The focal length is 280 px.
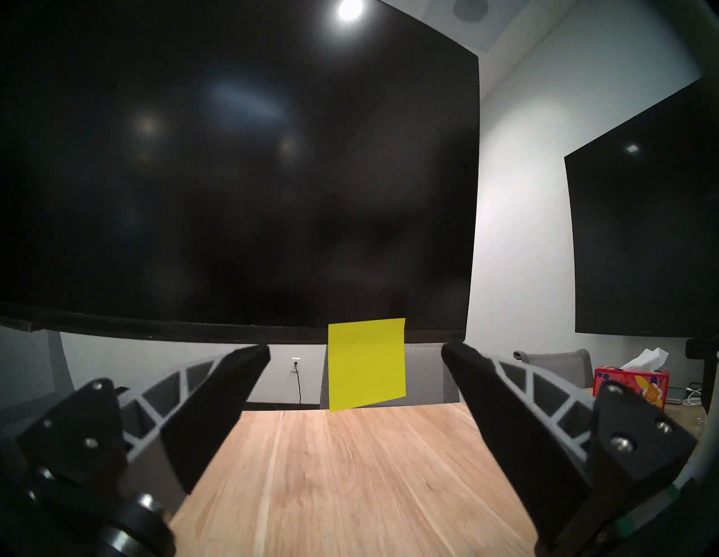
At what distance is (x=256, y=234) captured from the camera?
0.20m

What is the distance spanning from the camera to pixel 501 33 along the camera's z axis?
1631 mm

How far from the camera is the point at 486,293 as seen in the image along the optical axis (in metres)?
2.21

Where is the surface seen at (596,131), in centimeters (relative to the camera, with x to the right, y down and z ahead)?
(130.9, -80.1, 123.0)

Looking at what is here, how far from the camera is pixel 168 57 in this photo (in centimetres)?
16.2

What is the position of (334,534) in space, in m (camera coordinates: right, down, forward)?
(-0.026, 0.289, 0.261)

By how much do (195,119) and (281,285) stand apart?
0.449 ft

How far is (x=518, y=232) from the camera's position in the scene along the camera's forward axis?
6.171 ft

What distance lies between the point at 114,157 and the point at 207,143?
0.07 m

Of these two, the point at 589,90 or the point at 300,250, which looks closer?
the point at 300,250

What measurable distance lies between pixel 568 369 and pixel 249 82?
1329mm

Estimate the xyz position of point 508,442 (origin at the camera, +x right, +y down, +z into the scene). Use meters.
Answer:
(0.043, 0.047, 0.070)

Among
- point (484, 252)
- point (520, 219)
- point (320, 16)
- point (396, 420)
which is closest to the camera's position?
point (320, 16)

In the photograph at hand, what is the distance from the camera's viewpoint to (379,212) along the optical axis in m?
0.24

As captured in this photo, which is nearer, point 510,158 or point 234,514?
point 234,514

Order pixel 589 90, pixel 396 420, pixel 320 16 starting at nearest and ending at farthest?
pixel 320 16 < pixel 396 420 < pixel 589 90

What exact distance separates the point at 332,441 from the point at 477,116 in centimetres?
57.4

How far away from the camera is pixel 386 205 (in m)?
0.25

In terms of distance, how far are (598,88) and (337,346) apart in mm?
1995

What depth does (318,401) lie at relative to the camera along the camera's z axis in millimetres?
2313

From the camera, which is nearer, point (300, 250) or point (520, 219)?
point (300, 250)

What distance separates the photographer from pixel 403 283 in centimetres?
25.7

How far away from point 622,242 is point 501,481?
4.000 ft
